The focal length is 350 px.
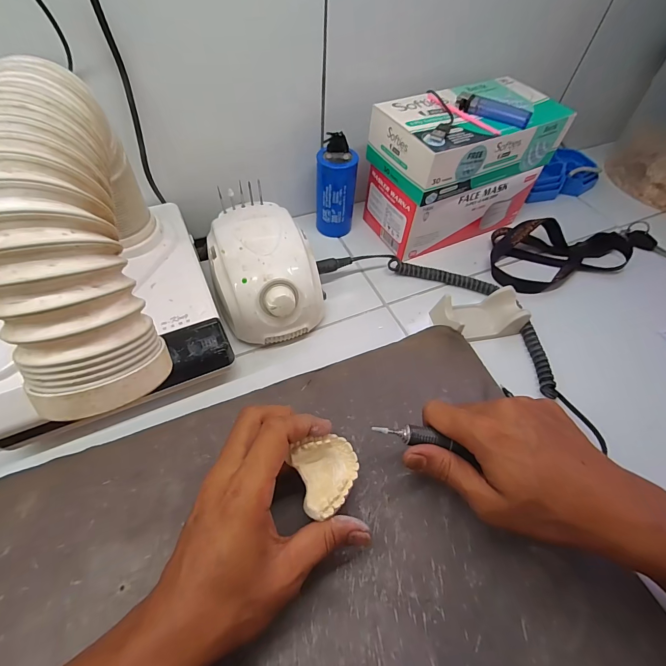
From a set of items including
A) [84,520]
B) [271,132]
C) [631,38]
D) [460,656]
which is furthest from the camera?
[631,38]

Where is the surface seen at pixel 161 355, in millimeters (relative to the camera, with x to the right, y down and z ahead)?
(-90, 12, 182)

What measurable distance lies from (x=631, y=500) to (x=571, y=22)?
0.631 meters

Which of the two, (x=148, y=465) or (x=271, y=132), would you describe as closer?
(x=148, y=465)

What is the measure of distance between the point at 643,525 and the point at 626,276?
1.232ft

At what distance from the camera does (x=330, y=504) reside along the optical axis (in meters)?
0.246

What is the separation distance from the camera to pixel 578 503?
0.695 feet

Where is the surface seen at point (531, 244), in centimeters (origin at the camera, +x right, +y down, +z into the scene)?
(27.3, -12.2, 47.8)

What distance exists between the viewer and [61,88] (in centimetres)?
17.7

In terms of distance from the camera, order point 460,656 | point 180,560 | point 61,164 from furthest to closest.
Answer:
point 460,656
point 180,560
point 61,164

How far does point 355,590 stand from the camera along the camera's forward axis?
25.2 cm

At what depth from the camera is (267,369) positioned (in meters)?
0.357

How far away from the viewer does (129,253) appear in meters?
0.315

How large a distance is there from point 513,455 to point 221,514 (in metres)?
0.190

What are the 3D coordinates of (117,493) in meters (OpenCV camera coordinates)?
(-0.175, 0.130, 0.282)

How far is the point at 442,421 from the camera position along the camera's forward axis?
0.270 meters

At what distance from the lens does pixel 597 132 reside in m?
0.595

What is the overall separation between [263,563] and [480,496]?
0.149 metres

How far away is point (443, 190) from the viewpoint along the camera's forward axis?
38.0cm

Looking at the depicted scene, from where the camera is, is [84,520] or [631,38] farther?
[631,38]

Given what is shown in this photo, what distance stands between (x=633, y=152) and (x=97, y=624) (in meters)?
0.903

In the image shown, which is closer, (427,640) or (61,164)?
(61,164)

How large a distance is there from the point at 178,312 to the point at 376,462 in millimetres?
220
